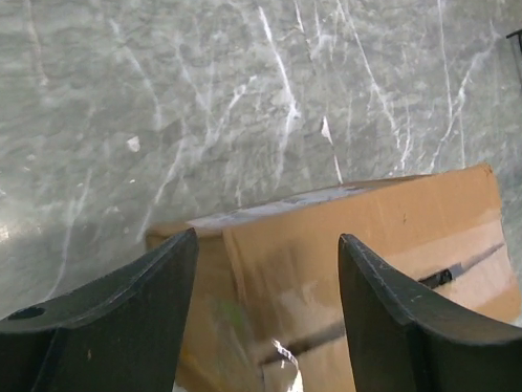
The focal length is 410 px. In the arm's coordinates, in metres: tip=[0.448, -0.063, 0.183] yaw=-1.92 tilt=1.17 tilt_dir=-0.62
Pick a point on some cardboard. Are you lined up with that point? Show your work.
Cardboard: at (266, 289)
Going straight down, the gripper lands at: (235, 245)
Error right in the picture ≈ 0.015 m
Error up in the picture ≈ -0.018 m
Picture right, in the arm's axes = (cos(yaw), sin(yaw)) = (cos(-1.92), sin(-1.92)) = (-0.342, -0.940)
Picture up, in the arm's axes = (-sin(yaw), cos(yaw)) = (0.940, -0.342)
Move = error right × picture right + error up × picture up = 0.015 × (-0.342, -0.940) + (-0.018) × (0.940, -0.342) = (-0.022, -0.008) m
Target = tip + move = (0.448, -0.063) + (-0.022, -0.008) = (0.426, -0.071) m
Length of the move = √((-0.022)² + (-0.008)²) = 0.023 m
Lined up (within 0.02 m)? 0.023 ≥ 0.02, so no
